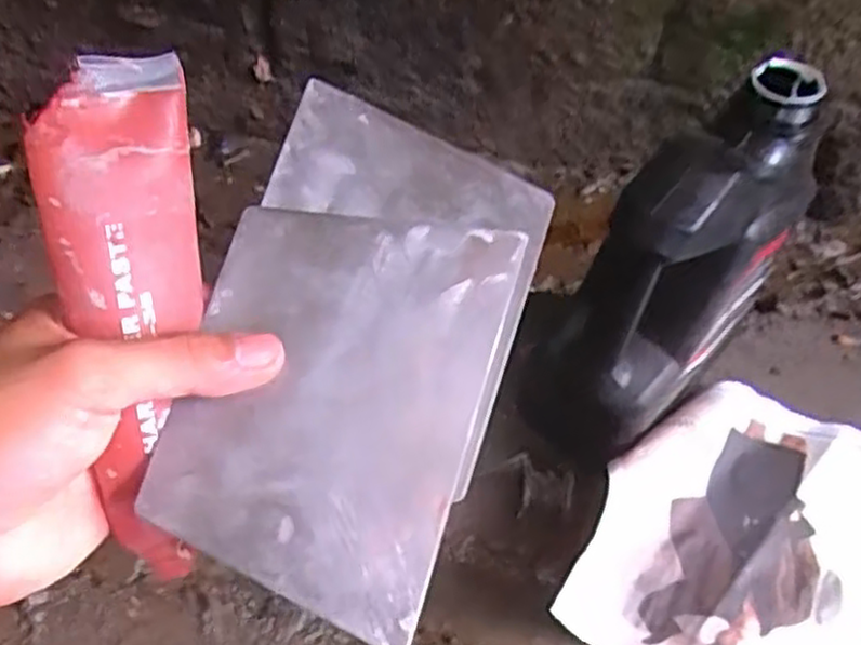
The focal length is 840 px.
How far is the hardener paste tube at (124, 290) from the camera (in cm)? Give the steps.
Edge pixels: (104, 54), (148, 566)
True size ≈ 17.1 cm
Size in pixels = √((148 - 104)² + (566 - 54)²) = 514 px
Depth = focal length × true size / size in pixels = 840 × 17.1 / 514 = 27.9 cm
